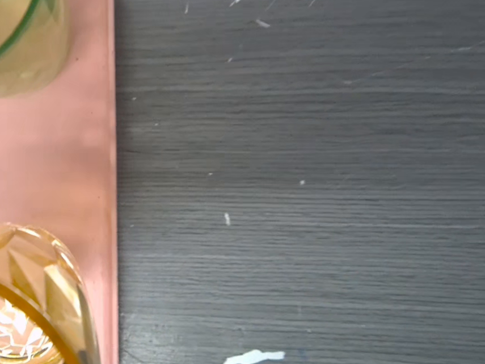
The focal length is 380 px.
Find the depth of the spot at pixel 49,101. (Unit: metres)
0.183m.
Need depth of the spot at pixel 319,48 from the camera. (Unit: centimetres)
22.0cm.
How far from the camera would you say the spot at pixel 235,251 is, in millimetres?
215mm.
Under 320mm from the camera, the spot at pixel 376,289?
Yes.
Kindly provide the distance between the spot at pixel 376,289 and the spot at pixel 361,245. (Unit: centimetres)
2.3cm.
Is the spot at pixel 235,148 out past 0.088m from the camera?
Yes.
